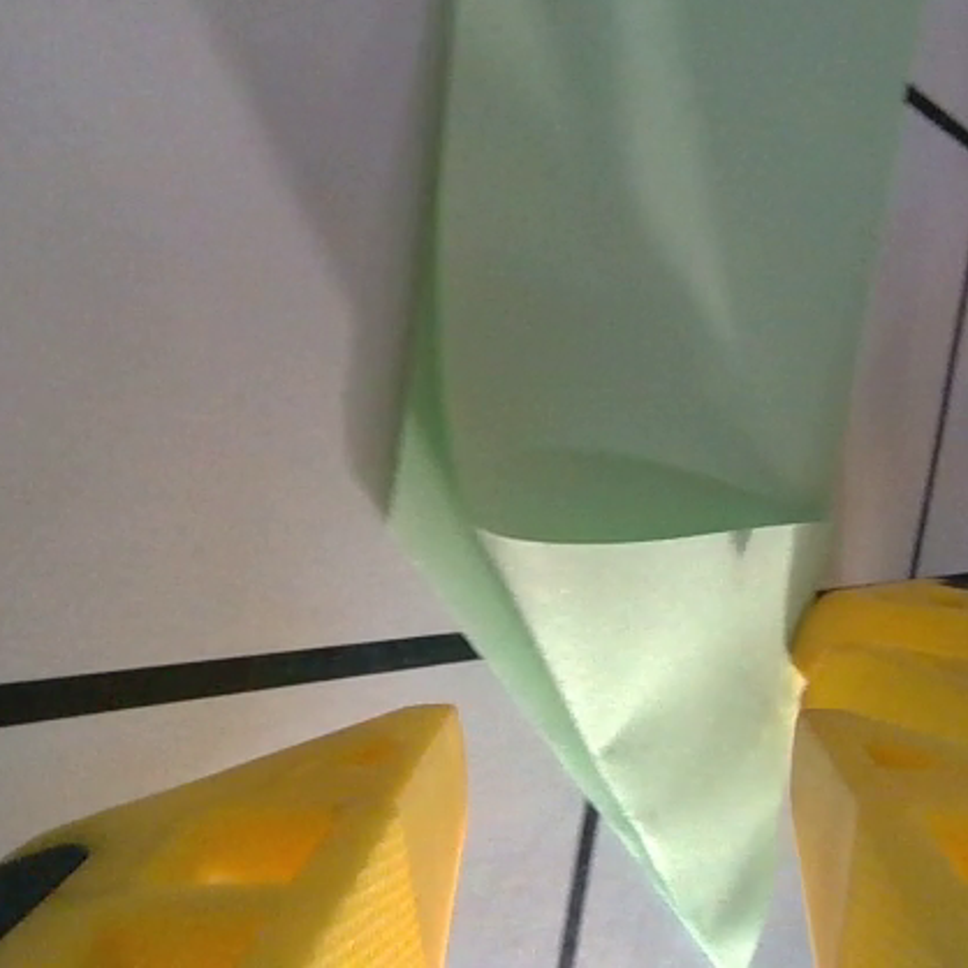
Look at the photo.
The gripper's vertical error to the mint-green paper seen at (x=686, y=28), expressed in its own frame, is 64 millimetres up.
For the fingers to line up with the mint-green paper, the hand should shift 9 millimetres right.
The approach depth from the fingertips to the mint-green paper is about 70 millimetres.
